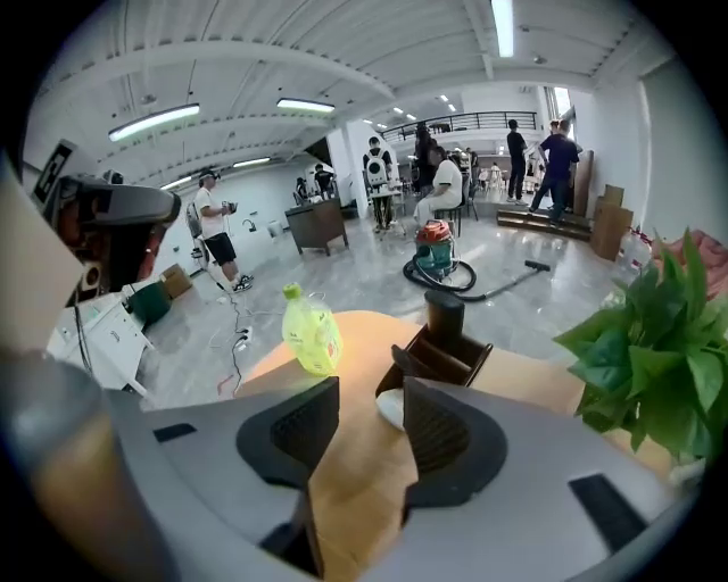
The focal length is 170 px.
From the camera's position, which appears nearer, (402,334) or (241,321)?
(402,334)

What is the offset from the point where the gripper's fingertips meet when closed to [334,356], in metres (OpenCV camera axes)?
(-0.059, 0.081, 0.236)

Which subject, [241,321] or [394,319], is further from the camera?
[241,321]

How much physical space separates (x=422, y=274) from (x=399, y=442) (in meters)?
1.07

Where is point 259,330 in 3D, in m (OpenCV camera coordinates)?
(-0.878, 0.311, 1.265)

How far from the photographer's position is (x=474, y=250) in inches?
68.13

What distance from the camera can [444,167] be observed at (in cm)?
166.9

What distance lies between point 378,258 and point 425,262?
2.442ft

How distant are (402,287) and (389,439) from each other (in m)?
1.24

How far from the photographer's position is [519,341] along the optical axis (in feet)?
2.44

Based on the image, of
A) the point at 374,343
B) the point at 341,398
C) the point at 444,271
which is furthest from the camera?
the point at 444,271

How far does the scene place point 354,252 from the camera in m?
2.31

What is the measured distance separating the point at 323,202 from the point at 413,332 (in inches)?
89.09

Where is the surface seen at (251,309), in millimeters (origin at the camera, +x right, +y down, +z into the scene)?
(-1175, 177, 1566)

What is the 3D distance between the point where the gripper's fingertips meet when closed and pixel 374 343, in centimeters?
30.2

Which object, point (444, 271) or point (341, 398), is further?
point (444, 271)

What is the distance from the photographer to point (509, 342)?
0.76m

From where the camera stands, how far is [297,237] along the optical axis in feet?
8.49

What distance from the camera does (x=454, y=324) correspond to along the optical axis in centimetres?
20.0

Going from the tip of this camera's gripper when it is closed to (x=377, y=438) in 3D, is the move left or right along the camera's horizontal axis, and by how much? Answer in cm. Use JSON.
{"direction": "right", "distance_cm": 2.4}

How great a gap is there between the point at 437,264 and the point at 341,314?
110.4 cm

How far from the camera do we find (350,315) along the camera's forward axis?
1.663ft

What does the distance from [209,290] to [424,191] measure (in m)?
3.94

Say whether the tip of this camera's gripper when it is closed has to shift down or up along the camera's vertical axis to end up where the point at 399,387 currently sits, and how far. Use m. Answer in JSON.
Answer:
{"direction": "down", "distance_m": 0.090}

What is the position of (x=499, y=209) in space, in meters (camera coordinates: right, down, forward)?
(2.559, -1.592, 2.611)

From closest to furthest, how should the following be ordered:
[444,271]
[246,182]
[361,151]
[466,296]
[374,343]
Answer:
[374,343], [466,296], [444,271], [361,151], [246,182]

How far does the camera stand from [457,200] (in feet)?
5.96
